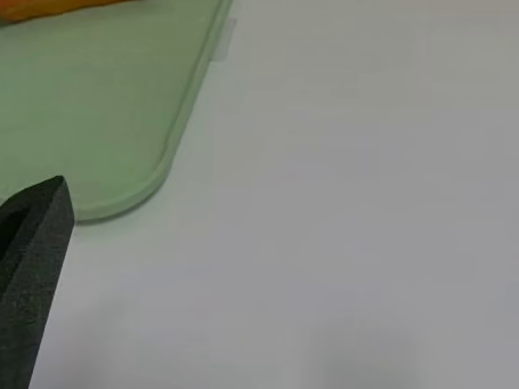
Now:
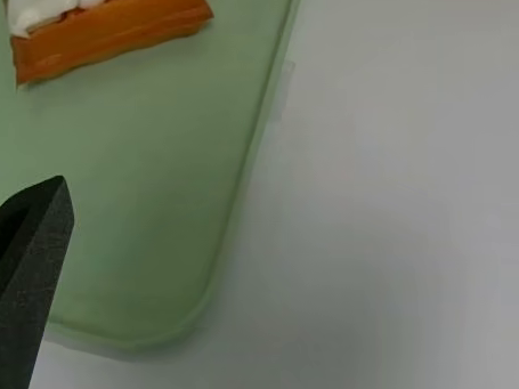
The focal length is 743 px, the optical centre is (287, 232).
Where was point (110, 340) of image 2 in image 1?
hidden
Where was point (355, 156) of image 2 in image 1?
[291, 84]
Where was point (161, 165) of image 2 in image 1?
[112, 87]
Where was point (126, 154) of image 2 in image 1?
[78, 79]
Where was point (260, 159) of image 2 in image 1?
[205, 85]
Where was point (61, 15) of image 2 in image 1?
out of view
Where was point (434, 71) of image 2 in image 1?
[357, 29]
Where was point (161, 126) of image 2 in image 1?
[113, 59]
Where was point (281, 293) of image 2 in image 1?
[226, 183]
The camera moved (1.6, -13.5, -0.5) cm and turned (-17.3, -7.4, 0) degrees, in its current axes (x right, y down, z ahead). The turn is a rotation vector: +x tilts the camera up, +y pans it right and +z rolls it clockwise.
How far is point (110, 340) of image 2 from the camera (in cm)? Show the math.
Same point in image 1: hidden, so can't triangulate
Depth ≈ 29.2 cm
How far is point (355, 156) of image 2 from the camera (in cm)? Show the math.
Same point in image 1: (291, 84)
Lens distortion: small
Corrected for the turn = (291, 84) rotated by (17.3, 7.4, 0) degrees = (395, -176)
Shift in y = -176 − 156 = -332 px
Pixels from centre = -176 − 232 = -408 px
Depth = (focal length × move down − pixels from centre × move ahead) / shift = (743 × (-13.5) − (-408) × (-0.5)) / (-332) = (-10030.5 − 204) / (-332) = -10234.5 / (-332) = 30.8 cm
